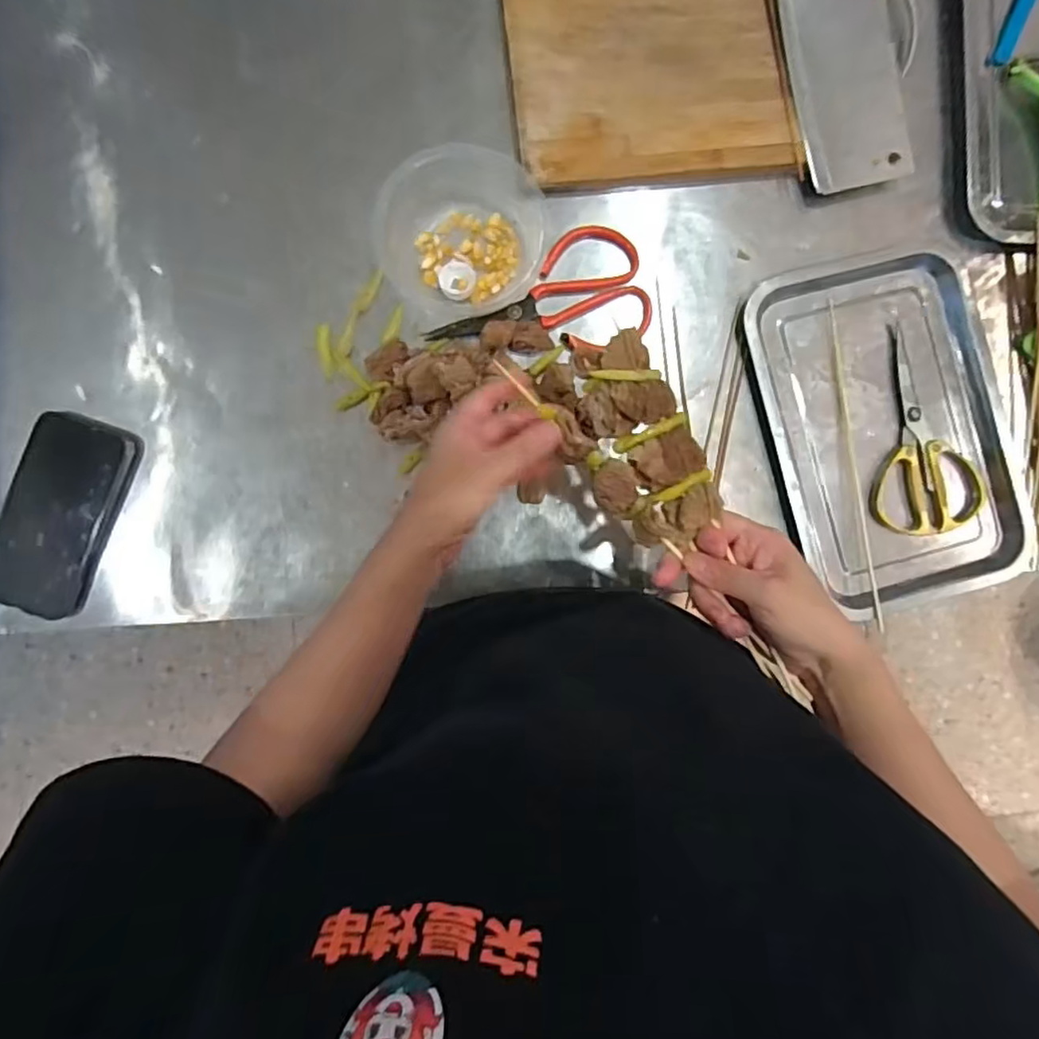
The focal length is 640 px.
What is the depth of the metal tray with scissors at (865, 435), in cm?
56.5
